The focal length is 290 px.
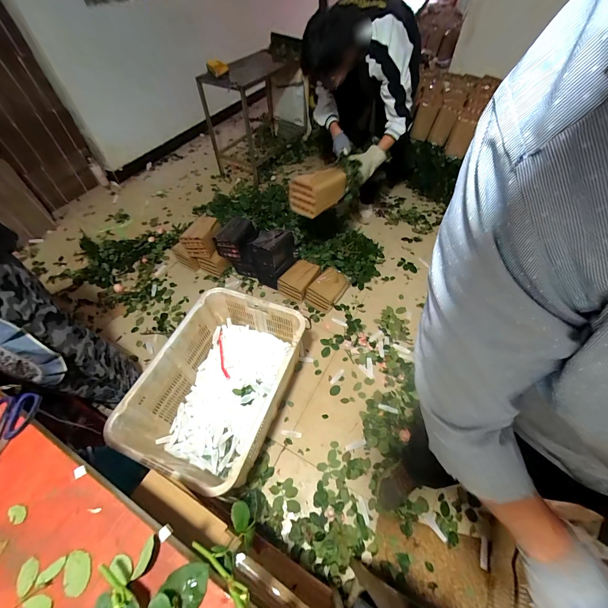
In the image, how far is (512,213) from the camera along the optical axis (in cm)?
14.9

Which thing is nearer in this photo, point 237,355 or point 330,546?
point 330,546

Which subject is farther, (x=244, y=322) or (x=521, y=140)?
(x=244, y=322)

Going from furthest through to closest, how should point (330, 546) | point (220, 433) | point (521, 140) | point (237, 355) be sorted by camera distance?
point (237, 355) > point (220, 433) > point (330, 546) > point (521, 140)

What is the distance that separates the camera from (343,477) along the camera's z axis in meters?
1.135

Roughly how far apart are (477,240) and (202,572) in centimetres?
51.8

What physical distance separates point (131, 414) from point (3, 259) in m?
0.600

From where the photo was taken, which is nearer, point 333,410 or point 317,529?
point 317,529

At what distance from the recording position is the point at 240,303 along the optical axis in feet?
4.258

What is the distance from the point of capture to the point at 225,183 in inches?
98.02

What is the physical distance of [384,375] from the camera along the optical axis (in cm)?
137.8

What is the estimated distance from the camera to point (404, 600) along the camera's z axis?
2.657ft

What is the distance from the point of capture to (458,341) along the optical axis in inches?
9.12

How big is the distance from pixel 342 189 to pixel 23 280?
1.232 metres

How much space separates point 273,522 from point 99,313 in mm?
1464

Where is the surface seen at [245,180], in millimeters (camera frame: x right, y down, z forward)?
(-522, -1104, 2557)

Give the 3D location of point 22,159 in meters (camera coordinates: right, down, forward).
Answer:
(-1.950, -1.001, 1.978)

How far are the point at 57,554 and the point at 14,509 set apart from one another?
0.110 m

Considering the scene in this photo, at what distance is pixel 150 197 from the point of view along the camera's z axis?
7.728 feet

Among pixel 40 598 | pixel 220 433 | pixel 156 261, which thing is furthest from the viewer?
pixel 156 261

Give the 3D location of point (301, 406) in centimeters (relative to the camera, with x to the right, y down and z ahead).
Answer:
(-1.3, 46.6, 130.4)

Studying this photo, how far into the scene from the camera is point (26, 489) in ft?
1.487

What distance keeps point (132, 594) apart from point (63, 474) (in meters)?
0.228
